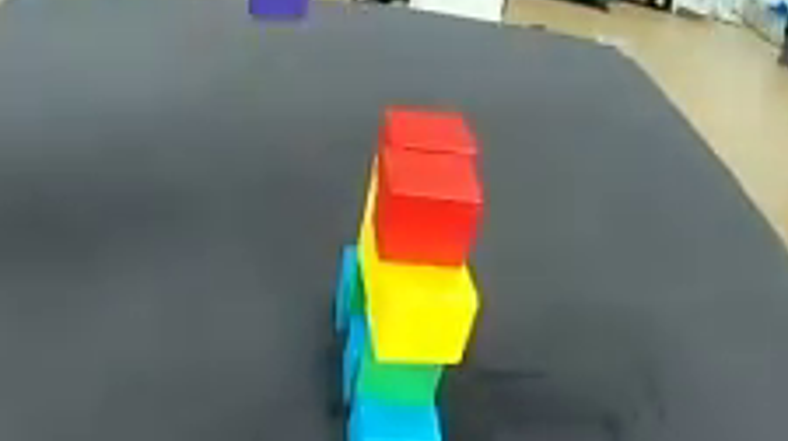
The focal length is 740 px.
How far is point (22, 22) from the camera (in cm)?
61.6
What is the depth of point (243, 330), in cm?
34.7
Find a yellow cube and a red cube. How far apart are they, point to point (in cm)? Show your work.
Yellow cube: at (422, 306), depth ≈ 24.9 cm
Red cube: at (429, 208), depth ≈ 24.1 cm
Gap across the image ≈ 3.2 cm
Depth gap = 24.9 - 24.1 = 0.8 cm
Straight-line distance = √(gap across the image² + depth gap²) = √(3.2² + 0.8²) = 3.3 cm
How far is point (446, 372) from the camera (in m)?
0.34
